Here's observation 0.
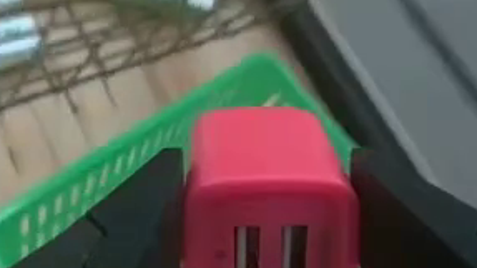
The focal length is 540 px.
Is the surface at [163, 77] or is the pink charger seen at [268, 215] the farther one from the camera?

The surface at [163, 77] is the farther one.

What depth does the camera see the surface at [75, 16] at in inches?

Approximately 11.3 inches.

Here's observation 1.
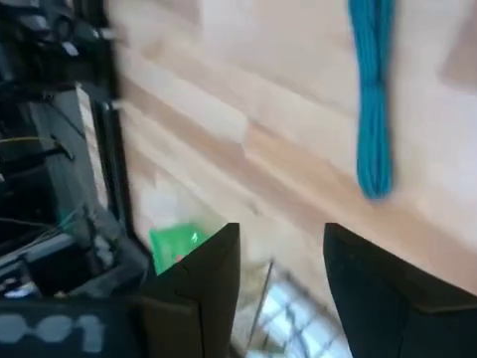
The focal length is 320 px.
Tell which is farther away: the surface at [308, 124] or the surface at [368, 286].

The surface at [308, 124], by depth.

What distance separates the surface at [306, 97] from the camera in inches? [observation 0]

9.9 inches, roughly.

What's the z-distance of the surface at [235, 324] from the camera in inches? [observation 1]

19.8 inches.

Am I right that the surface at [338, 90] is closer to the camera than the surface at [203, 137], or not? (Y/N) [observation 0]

N

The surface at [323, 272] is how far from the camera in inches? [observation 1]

The depth is 12.4 inches.

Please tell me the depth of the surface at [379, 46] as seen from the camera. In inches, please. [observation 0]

69.1 inches.

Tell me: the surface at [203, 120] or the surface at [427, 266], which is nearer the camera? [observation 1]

The surface at [427, 266], it seems.

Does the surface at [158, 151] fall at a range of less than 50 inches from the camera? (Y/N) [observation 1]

Y

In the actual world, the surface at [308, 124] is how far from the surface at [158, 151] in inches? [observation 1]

approx 11.3 inches

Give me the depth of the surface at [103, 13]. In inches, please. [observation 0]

The camera is 11.7 inches from the surface at [103, 13].

